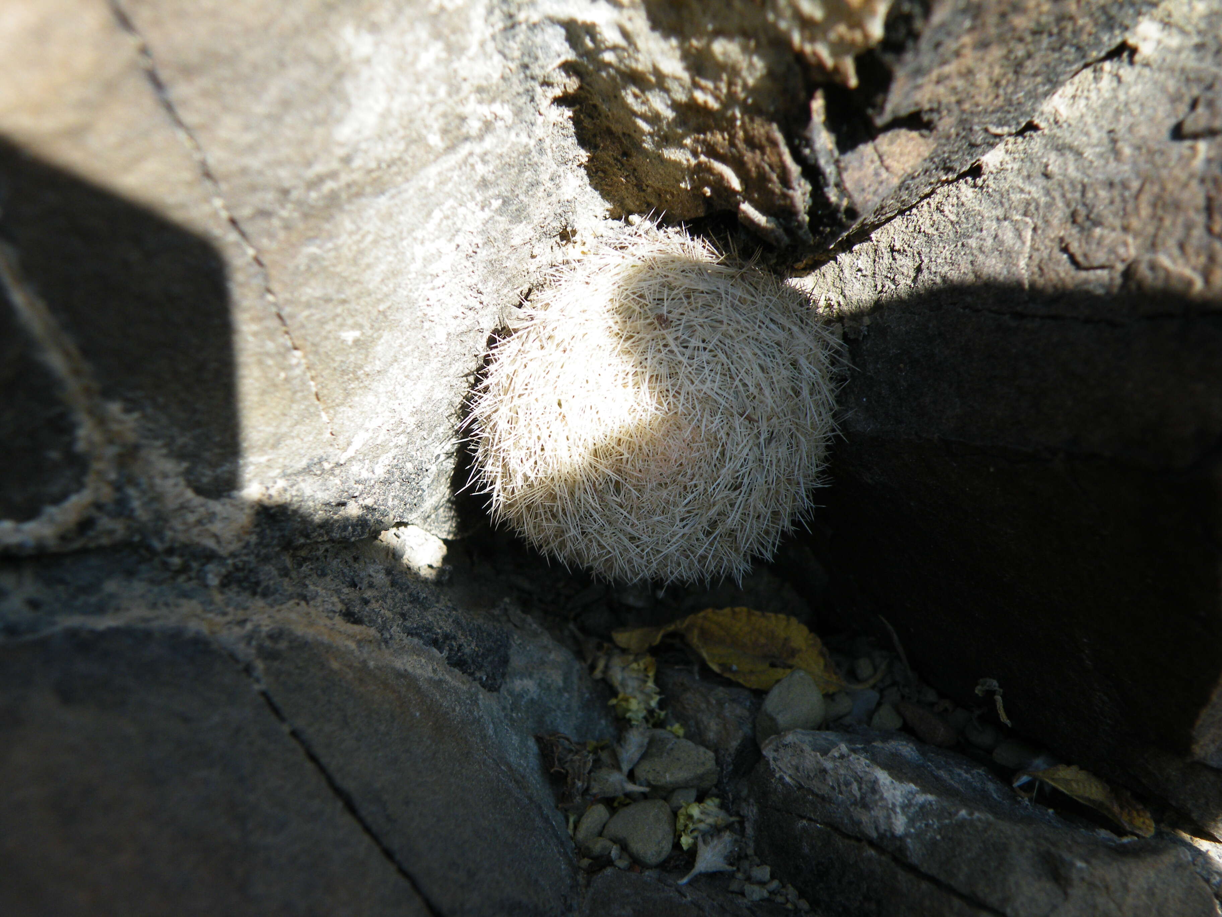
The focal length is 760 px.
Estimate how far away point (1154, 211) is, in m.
0.073
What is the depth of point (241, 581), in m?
0.080
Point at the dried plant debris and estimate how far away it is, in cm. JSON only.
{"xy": [744, 645], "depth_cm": 11.4}
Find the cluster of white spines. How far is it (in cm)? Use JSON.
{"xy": [655, 412], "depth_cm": 8.9}
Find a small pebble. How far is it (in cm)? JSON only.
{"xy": [675, 763], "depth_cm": 10.2}
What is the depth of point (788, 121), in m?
0.080
